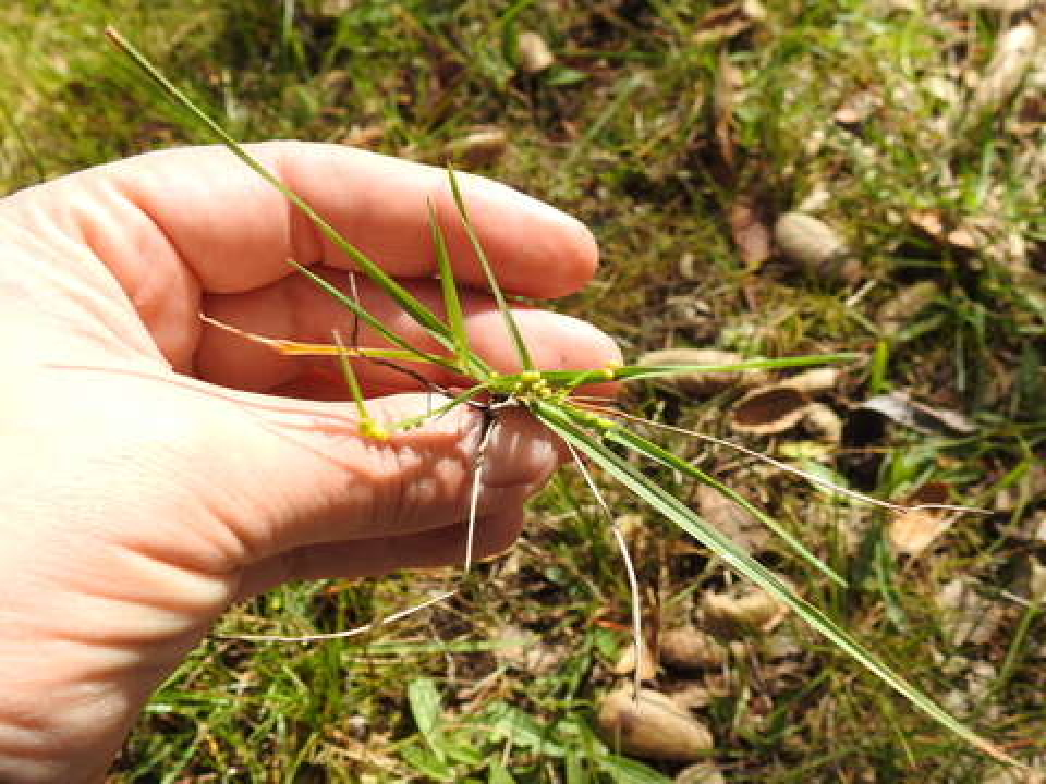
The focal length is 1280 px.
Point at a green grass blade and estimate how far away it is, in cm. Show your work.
Pixel: (748, 567)
Opposite edges: (534, 401), (1014, 763)
Size in the image = sqrt((1014 - 534)^2 + (763 - 401)^2) = 601 px
True size: about 8.6 cm
Depth = focal length * true size / size in the image = 1280 * 8.6 / 601 = 18.3 cm
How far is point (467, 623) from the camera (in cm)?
24.7
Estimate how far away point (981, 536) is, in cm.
24.1
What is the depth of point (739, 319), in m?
0.268
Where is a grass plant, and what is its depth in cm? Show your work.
Pixel: (558, 408)
Opposite edges: (107, 29), (1010, 761)
Size in the image = sqrt((1010 - 107)^2 + (761 - 29)^2) = 1162 px
True size: about 17.5 cm
Depth = focal length * true size / size in the image = 1280 * 17.5 / 1162 = 19.3 cm
